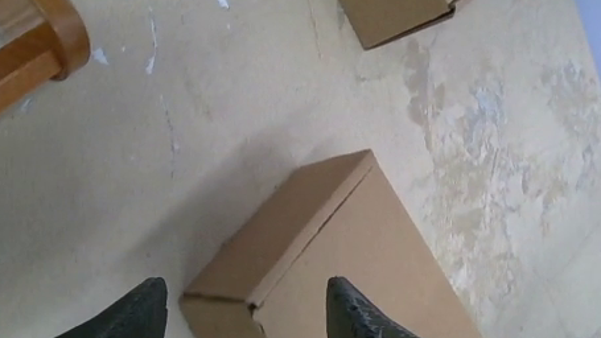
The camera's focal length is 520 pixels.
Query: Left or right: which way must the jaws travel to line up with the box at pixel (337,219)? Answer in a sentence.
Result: For the box at pixel (337,219), it's right.
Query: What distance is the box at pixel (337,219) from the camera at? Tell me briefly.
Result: 210mm, roughly.
